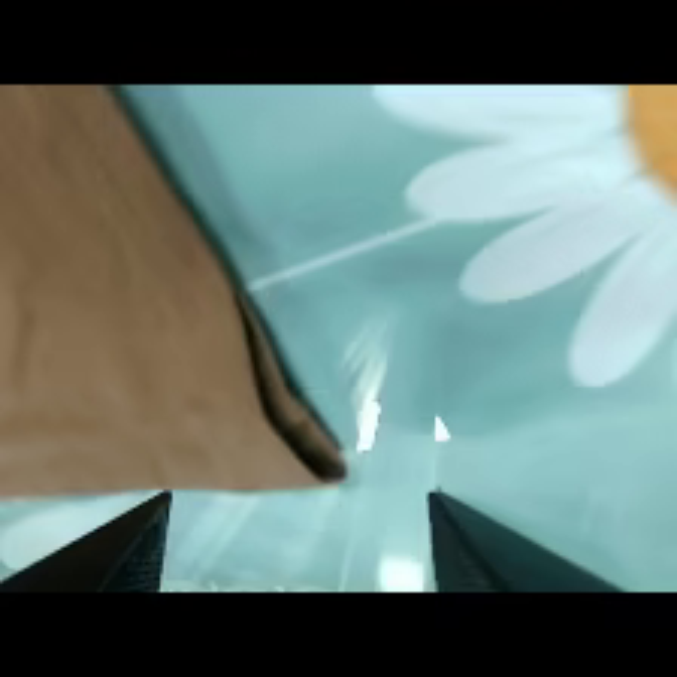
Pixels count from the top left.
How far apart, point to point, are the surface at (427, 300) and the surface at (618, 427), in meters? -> Best guess: 0.054 m.
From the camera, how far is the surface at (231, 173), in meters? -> About 0.169 m.
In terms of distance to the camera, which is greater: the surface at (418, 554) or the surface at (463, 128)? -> It's the surface at (418, 554).
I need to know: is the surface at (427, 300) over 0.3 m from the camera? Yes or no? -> no
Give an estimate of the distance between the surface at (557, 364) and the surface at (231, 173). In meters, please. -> 0.090 m or so.
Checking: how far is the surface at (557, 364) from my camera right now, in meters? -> Roughly 0.162 m from the viewpoint.
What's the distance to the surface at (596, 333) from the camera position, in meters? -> The surface at (596, 333) sits about 0.152 m away.
